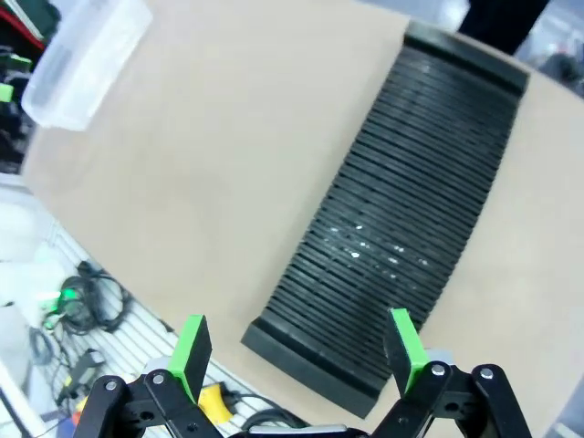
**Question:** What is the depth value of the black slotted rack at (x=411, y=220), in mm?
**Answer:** ~365 millimetres

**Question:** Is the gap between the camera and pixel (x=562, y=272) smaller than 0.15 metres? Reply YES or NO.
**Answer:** NO

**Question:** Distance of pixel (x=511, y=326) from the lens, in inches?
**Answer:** ~12.7 inches

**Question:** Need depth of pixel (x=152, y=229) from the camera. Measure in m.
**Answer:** ~0.492 metres

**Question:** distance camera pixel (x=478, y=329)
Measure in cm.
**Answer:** ~33.5 centimetres

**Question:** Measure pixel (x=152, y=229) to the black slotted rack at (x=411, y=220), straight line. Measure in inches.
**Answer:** ~15.0 inches

